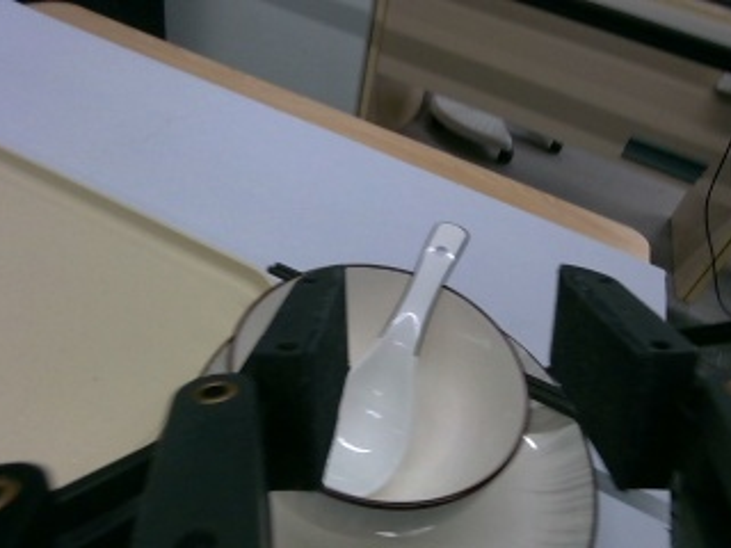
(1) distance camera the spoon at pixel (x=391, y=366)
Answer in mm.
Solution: ~215 millimetres.
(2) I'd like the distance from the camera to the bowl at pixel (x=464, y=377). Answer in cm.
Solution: ~21.1 centimetres.
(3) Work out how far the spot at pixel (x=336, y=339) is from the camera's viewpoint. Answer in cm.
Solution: ~9.1 centimetres.
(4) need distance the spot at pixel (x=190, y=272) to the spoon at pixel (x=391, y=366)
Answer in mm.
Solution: ~153 millimetres.
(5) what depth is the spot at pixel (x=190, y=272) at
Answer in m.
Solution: ~0.308 metres.
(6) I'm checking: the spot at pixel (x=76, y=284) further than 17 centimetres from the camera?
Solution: Yes.
